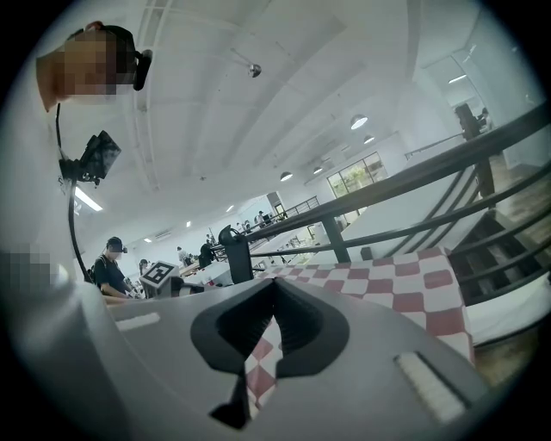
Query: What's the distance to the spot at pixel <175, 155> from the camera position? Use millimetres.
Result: 2934 millimetres from the camera.
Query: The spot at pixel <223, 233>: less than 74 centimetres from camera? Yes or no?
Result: no
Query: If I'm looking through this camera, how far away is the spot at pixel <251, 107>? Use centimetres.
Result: About 275.1 centimetres from the camera.
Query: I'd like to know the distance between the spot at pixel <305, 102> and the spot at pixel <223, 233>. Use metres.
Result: Roughly 4.219 metres.
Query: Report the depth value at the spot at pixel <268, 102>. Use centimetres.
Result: About 276.6 centimetres from the camera.
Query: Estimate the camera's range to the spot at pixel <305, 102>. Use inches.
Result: Approximately 120.9 inches.
